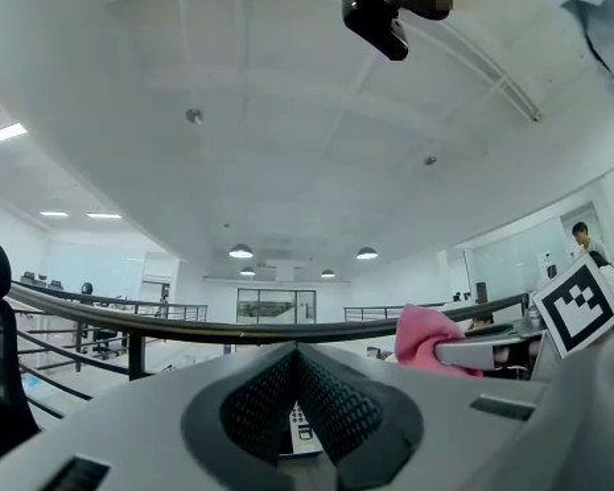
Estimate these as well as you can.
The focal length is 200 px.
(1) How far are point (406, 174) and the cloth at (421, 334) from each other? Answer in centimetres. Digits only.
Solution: 436
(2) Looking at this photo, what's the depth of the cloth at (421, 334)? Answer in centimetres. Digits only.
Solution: 22
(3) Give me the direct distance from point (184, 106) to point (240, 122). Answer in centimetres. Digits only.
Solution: 87
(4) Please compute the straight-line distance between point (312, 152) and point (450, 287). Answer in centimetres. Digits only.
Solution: 437
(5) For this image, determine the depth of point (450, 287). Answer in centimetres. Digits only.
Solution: 419
